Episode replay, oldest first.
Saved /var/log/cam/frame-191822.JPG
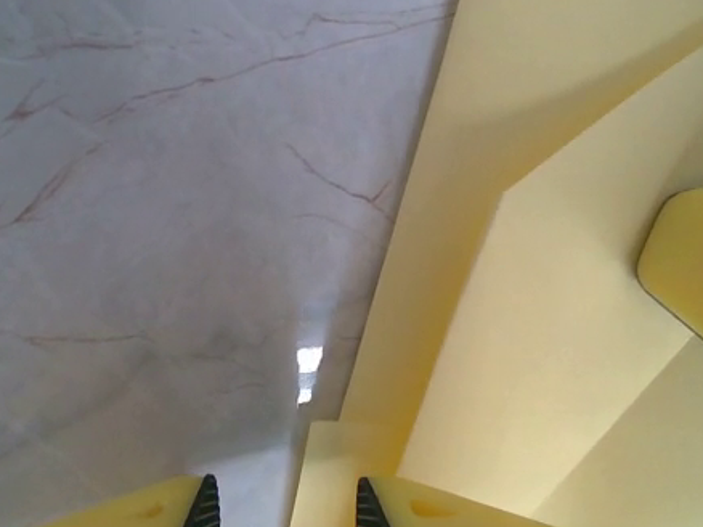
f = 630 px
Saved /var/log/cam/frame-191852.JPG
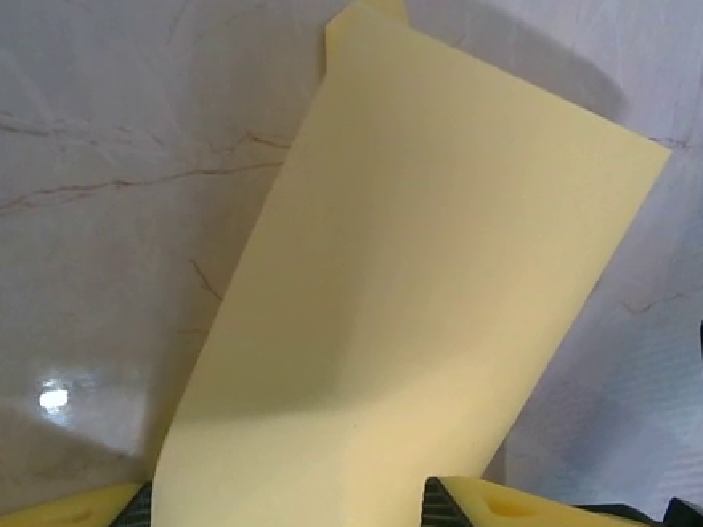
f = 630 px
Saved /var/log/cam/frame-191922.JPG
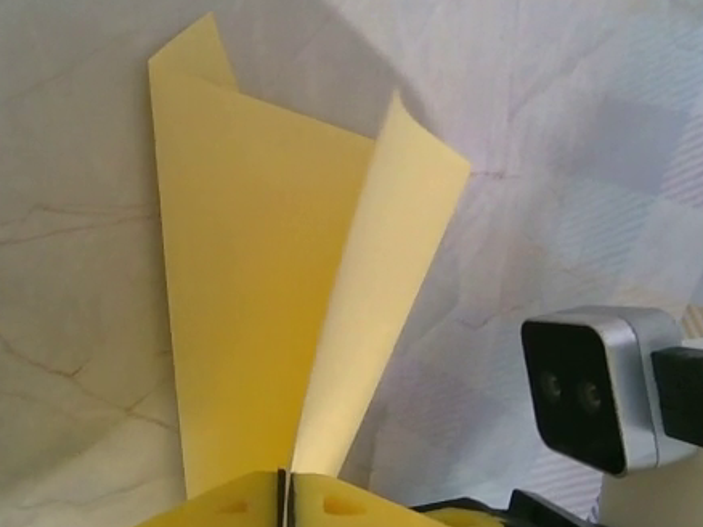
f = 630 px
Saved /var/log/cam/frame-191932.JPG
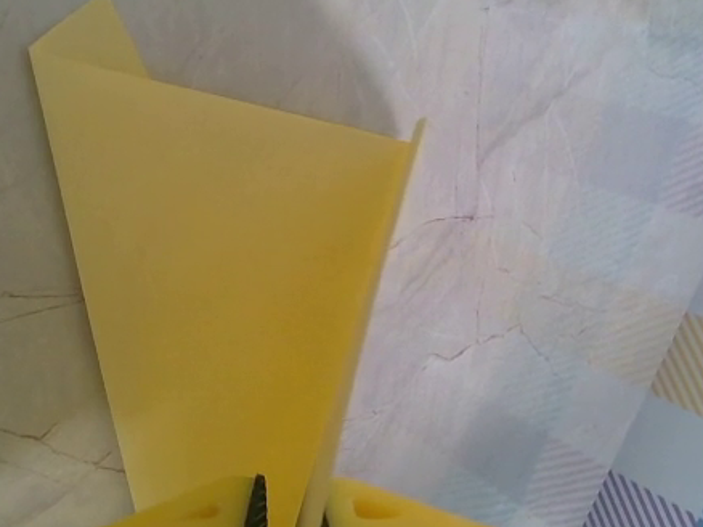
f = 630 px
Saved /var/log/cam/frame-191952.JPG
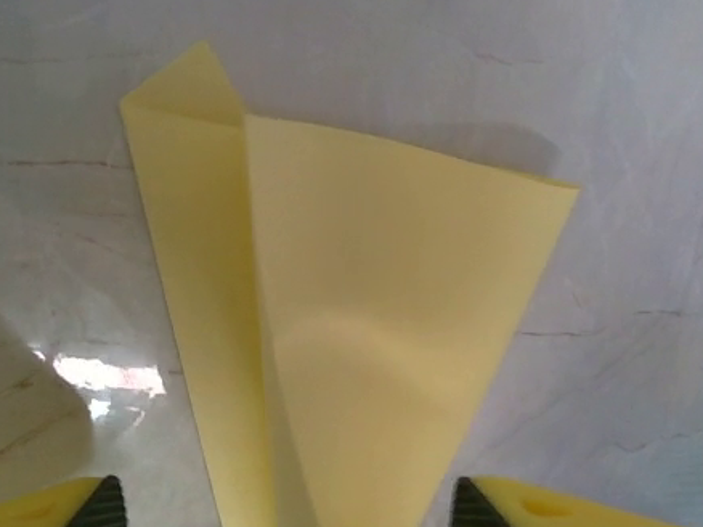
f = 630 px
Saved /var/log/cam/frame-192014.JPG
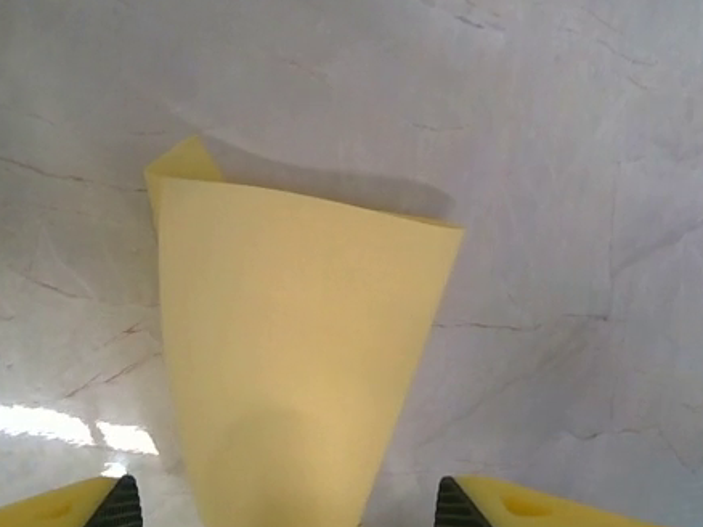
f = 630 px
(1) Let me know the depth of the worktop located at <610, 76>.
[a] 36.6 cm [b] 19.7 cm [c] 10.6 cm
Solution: [b] 19.7 cm
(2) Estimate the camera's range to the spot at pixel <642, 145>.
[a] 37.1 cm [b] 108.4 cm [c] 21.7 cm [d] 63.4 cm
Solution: [c] 21.7 cm
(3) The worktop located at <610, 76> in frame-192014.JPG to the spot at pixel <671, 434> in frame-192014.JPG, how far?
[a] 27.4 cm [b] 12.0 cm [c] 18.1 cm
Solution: [c] 18.1 cm
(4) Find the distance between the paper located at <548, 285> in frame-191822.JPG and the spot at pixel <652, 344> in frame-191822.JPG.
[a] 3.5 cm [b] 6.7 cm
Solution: [a] 3.5 cm
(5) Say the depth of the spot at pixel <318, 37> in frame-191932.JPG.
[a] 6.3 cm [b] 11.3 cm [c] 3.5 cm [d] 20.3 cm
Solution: [b] 11.3 cm
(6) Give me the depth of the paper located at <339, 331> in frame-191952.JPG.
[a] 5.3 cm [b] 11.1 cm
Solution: [b] 11.1 cm
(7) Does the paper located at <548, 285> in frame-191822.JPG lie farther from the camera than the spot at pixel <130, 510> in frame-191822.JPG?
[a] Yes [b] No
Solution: [a] Yes
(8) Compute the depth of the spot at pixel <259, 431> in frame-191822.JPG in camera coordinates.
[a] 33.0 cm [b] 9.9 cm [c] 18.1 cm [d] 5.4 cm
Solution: [b] 9.9 cm
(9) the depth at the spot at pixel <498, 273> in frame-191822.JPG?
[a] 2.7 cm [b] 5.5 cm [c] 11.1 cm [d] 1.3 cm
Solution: [c] 11.1 cm
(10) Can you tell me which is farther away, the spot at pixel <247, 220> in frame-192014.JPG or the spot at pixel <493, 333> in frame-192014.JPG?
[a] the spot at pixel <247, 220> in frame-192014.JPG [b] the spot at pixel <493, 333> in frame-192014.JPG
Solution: [b] the spot at pixel <493, 333> in frame-192014.JPG
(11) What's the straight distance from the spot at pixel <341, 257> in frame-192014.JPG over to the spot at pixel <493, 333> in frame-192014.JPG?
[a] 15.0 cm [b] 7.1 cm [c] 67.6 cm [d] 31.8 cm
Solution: [b] 7.1 cm
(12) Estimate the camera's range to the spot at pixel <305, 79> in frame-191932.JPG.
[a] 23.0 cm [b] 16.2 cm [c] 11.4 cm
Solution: [c] 11.4 cm
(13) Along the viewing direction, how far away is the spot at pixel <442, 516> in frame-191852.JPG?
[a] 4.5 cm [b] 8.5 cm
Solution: [b] 8.5 cm
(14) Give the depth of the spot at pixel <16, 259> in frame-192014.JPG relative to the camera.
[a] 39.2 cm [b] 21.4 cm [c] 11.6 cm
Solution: [c] 11.6 cm
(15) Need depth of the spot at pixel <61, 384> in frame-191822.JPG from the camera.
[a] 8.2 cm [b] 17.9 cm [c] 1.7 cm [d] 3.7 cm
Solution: [a] 8.2 cm
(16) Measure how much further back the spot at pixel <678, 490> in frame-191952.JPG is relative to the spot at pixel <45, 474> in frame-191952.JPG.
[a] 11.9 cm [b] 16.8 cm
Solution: [b] 16.8 cm
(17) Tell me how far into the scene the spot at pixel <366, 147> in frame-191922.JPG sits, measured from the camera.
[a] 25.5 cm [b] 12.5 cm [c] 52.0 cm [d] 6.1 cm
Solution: [b] 12.5 cm
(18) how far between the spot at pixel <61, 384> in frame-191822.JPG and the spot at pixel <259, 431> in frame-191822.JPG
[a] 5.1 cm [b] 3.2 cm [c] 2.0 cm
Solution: [b] 3.2 cm
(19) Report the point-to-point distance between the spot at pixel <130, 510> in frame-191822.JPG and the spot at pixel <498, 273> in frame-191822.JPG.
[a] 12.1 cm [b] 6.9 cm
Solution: [b] 6.9 cm
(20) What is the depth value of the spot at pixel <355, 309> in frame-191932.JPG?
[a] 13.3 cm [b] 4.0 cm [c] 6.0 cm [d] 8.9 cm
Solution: [a] 13.3 cm
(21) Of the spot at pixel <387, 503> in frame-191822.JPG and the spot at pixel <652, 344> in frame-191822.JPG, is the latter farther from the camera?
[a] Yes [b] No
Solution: [a] Yes
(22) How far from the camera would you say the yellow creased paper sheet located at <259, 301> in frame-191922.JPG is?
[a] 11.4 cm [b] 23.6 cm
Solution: [a] 11.4 cm
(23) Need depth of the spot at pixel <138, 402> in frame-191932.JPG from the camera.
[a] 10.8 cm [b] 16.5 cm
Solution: [a] 10.8 cm
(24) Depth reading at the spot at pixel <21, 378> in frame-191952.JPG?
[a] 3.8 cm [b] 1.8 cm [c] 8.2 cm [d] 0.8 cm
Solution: [c] 8.2 cm
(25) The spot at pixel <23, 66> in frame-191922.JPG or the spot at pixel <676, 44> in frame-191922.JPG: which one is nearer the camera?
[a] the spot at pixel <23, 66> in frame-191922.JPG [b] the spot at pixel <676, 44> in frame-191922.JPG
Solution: [a] the spot at pixel <23, 66> in frame-191922.JPG
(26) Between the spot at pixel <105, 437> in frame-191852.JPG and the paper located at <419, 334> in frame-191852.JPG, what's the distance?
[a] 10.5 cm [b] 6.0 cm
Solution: [b] 6.0 cm
